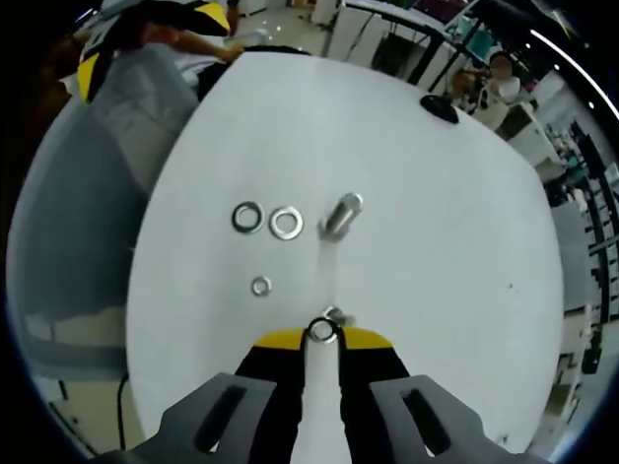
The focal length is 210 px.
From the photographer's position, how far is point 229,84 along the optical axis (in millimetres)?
286

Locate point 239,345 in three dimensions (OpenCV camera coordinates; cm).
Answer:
(-6.8, 10.7, 17.1)

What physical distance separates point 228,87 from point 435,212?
15.45 inches

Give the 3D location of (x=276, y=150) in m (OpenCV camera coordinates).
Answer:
(-0.042, -0.103, 0.247)

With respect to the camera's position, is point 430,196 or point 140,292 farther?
point 430,196

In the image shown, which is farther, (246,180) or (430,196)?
(430,196)

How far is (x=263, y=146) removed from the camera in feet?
0.809

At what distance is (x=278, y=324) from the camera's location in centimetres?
18.3

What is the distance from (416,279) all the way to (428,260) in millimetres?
31

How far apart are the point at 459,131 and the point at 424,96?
0.399 feet

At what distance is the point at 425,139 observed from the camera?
0.306m

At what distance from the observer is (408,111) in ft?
1.077

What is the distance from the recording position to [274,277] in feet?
0.648

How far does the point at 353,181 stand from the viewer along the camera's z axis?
0.247 m

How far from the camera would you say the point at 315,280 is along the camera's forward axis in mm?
203

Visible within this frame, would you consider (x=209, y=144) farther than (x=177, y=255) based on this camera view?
Yes

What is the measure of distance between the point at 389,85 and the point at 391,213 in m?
0.334
